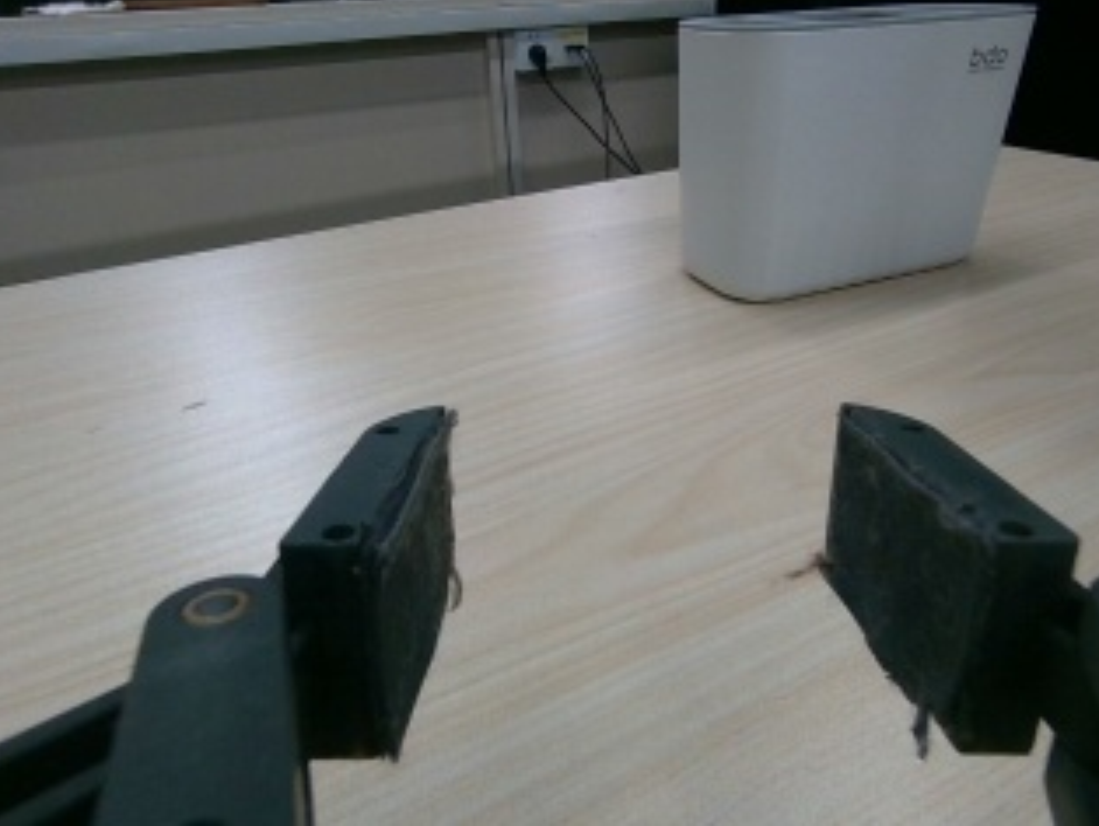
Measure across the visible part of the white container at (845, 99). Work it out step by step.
True span ≈ 14.5 cm
Edges: (679, 159), (997, 144)
Span in pixels = √((997 - 679)² + (159 - 144)²) = 318 px
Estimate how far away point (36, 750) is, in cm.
6.0
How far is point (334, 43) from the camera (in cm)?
142.4
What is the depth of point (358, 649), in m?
0.070
